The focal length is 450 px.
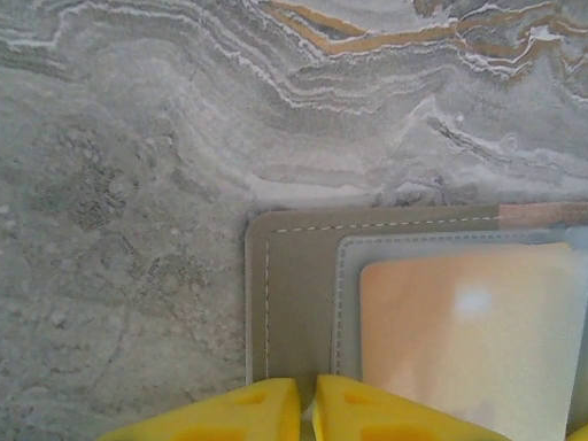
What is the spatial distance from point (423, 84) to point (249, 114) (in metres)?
0.04

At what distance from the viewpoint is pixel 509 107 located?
0.354ft

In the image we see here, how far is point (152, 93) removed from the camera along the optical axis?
7.7 centimetres

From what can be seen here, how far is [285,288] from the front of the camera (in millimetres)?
90

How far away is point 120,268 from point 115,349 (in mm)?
15

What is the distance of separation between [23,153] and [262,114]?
0.04m

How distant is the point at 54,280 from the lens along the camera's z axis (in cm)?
7.4

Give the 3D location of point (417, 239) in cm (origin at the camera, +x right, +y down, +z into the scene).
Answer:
(2.7, 0.4, 9.8)

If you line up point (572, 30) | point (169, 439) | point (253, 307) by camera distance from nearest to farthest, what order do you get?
point (169, 439), point (253, 307), point (572, 30)

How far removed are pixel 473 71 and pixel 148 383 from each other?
95mm

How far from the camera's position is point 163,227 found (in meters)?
0.08

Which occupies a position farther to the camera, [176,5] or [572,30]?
[572,30]

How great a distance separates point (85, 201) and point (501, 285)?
91mm

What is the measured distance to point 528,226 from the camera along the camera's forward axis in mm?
112

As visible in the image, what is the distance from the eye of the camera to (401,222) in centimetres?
9.8

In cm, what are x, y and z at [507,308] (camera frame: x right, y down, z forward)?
(5.1, 2.1, 10.6)

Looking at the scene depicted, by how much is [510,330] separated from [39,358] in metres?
0.10

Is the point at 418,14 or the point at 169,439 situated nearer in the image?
the point at 169,439

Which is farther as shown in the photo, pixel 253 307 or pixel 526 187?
pixel 526 187

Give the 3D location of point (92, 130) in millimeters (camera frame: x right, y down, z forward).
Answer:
(-33, -15, 74)

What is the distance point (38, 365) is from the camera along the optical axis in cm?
7.5

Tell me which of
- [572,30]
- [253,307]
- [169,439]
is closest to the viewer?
[169,439]

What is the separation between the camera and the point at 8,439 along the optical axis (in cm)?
7.4
